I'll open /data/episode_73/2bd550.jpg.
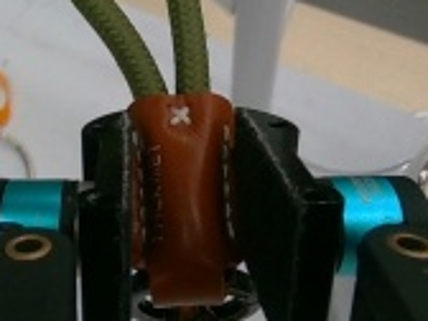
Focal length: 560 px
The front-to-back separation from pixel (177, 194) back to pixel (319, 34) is 33cm.
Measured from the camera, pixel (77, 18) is 41cm away.
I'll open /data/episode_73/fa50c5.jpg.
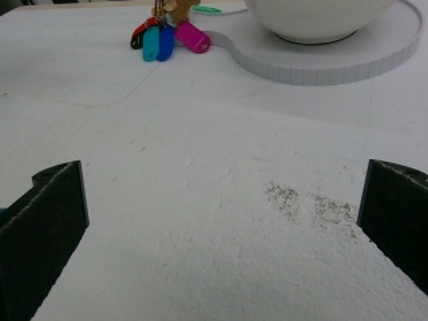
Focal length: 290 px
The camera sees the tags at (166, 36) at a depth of 31cm.
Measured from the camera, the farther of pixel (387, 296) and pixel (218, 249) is pixel (218, 249).
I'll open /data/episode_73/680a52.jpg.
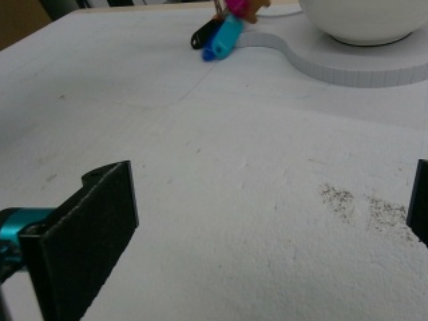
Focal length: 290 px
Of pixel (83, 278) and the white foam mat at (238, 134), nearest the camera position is pixel (83, 278).
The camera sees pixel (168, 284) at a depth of 16cm.
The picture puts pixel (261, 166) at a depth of 20cm.
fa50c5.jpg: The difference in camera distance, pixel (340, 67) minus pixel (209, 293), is 9cm.
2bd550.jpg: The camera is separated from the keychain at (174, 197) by 10cm.
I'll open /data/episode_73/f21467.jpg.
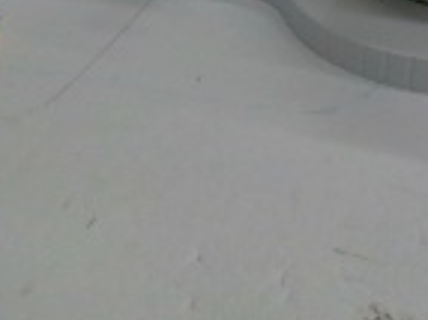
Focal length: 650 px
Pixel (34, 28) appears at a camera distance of 34cm.
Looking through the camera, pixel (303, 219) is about 21cm away.
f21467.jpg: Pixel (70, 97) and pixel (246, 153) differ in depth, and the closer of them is pixel (246, 153).
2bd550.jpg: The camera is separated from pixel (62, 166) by 34cm.
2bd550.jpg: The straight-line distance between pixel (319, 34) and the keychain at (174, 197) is 35cm.
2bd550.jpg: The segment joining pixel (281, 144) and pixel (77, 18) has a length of 35cm.
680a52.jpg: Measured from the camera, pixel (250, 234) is 17cm away.
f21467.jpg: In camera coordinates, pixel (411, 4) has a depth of 28cm.
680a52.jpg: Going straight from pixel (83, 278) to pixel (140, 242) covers 12cm.
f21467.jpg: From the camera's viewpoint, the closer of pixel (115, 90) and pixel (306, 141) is pixel (306, 141).
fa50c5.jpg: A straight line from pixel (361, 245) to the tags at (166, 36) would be 27cm long.
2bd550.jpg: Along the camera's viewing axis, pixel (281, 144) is 9cm out.
